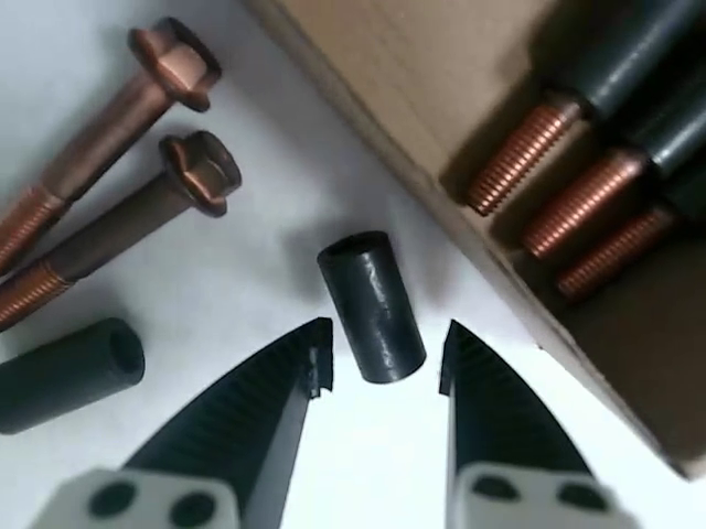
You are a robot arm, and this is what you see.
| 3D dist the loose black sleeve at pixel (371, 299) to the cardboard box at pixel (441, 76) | 55 mm. |
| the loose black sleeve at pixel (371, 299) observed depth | 119 mm. |
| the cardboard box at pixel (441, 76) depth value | 117 mm. |
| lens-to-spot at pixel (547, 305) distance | 134 mm. |
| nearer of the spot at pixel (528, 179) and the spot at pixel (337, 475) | The spot at pixel (528, 179). |
